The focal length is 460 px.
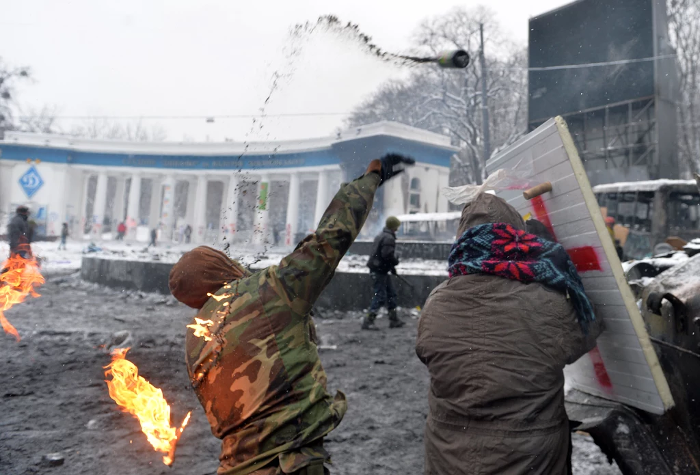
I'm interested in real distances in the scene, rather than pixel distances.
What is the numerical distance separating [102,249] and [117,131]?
433 cm

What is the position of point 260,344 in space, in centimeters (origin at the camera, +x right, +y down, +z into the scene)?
(-30, 36, 157)

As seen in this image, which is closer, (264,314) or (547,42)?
(264,314)

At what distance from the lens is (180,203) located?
10859 millimetres

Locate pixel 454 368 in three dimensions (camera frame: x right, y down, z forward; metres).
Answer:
(0.38, 0.47, 1.65)

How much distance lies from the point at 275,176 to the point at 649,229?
38.6 feet

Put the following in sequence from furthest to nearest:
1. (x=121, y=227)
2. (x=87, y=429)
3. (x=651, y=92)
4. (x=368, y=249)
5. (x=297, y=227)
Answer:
(x=121, y=227), (x=651, y=92), (x=368, y=249), (x=297, y=227), (x=87, y=429)

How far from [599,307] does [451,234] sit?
13160 mm

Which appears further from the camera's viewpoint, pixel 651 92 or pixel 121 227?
pixel 121 227

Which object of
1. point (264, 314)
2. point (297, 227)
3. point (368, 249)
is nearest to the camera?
point (264, 314)

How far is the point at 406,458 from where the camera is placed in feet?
10.8

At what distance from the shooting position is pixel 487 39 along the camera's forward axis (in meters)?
14.7

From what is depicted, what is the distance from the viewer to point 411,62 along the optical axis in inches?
105

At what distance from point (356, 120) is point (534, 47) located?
1680 cm

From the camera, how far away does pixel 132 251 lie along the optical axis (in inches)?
581

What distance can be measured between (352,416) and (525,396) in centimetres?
279

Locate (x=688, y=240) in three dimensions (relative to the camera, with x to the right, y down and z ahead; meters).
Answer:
(7.85, 0.06, 10.73)

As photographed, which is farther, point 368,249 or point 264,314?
point 368,249

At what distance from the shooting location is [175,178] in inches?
411

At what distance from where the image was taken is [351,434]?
3.73 meters

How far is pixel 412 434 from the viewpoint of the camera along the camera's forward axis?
370 centimetres

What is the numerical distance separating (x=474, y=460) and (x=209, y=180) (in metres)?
5.71

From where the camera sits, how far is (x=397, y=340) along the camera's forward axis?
274 inches
